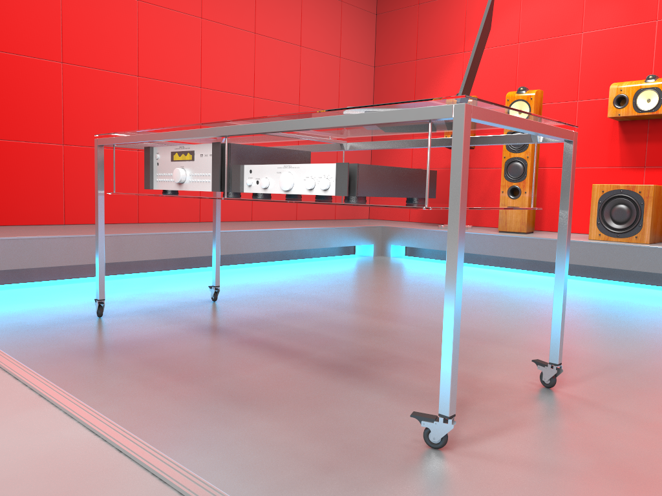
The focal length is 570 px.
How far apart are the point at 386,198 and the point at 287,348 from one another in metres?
3.92

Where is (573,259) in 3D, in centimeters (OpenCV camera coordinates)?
(153, 8, 362)

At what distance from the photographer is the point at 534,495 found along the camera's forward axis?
0.98 meters

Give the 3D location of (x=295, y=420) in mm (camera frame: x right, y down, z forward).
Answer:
(-78, 381, 1263)

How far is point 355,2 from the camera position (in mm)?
5366

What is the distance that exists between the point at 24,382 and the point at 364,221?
15.4 feet

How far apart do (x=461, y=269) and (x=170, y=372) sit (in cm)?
88

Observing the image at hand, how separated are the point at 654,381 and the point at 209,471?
128 cm

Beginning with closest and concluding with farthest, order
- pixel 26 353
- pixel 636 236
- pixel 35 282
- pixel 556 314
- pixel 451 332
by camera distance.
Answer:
pixel 451 332
pixel 556 314
pixel 26 353
pixel 35 282
pixel 636 236

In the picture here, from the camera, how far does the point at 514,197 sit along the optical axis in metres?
4.13

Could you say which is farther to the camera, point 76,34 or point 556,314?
point 76,34

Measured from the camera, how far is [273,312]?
238 centimetres

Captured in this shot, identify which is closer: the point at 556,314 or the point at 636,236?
the point at 556,314

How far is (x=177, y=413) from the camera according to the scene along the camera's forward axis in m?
1.28

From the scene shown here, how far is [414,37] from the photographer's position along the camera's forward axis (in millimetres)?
5304

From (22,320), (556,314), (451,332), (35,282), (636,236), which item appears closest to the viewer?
(451,332)

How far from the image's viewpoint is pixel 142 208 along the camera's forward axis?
400 centimetres

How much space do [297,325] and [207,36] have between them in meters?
2.91

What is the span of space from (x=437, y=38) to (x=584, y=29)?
4.28ft

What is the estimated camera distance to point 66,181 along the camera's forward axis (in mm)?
3611

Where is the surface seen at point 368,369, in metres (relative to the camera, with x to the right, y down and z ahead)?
(0.11, 0.35, 1.65)

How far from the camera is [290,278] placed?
131 inches

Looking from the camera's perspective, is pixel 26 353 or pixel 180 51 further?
pixel 180 51
